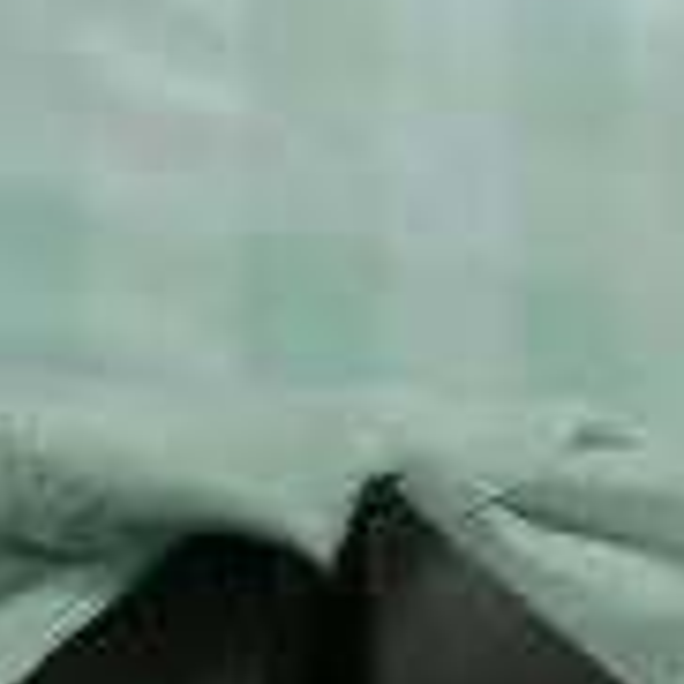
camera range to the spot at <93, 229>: 39 centimetres
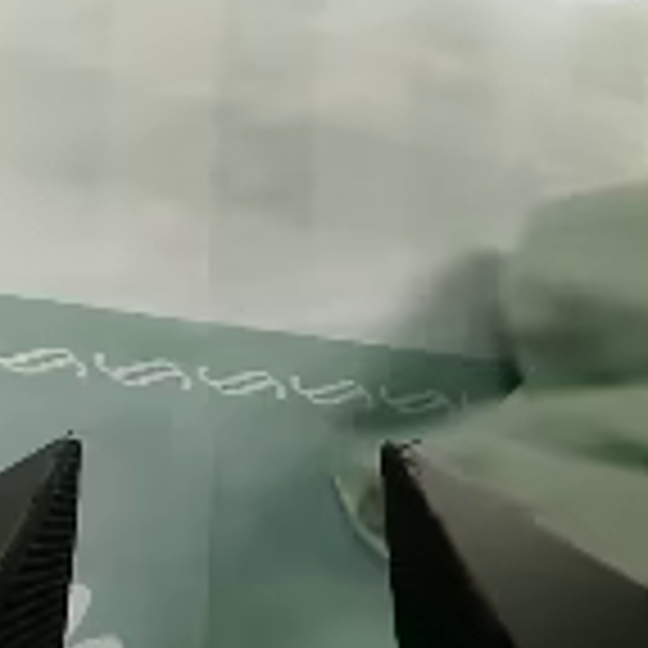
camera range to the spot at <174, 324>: 35 centimetres
